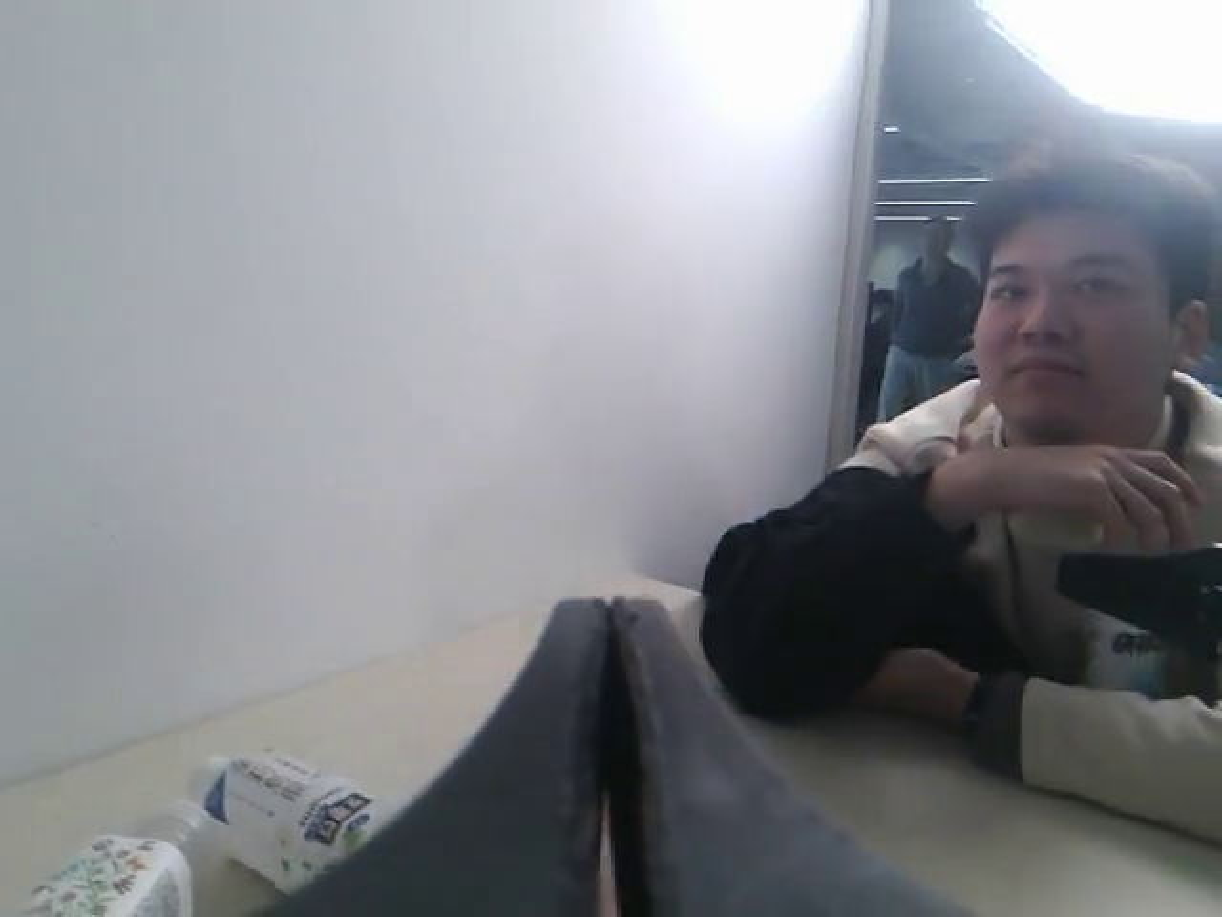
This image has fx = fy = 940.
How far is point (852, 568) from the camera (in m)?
0.787
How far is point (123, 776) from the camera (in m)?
0.647
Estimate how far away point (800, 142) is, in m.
1.374
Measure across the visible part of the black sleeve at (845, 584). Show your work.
Physical size ~ 19.0 cm
Edge pixels: (823, 482), (867, 679)
Size in pixels = sqrt((867 - 823)**2 + (679 - 482)**2) = 202 px
